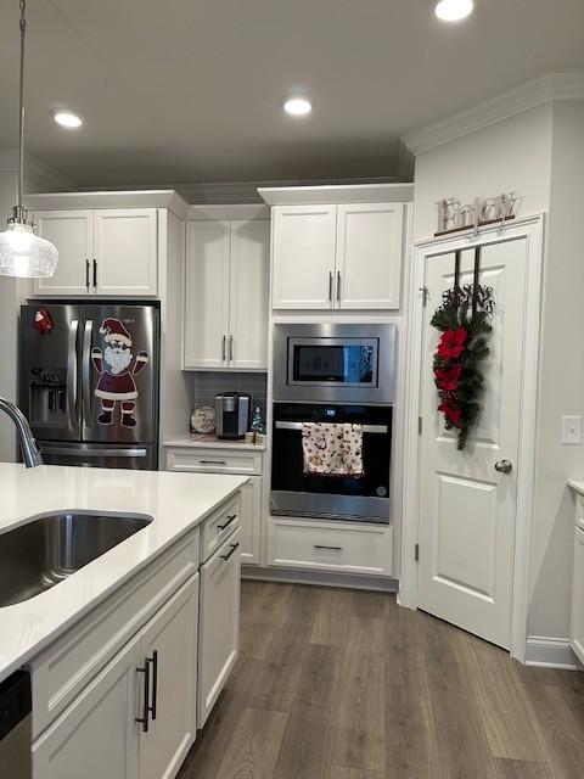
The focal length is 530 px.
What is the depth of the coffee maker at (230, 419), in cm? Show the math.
Endpoints: (232, 392), (232, 440)
True span ≈ 32.3 cm
Apparent span = 440 - 392 = 48 px
Distance = focal length * true span / apparent span = 530 * 32.3 / 48 = 356.6 cm
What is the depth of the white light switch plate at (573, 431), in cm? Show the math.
Endpoints: (573, 415), (573, 445)
True span ≈ 14.0 cm
Apparent span = 445 - 415 = 30 px
Distance = focal length * true span / apparent span = 530 * 14.0 / 30 = 247.3 cm
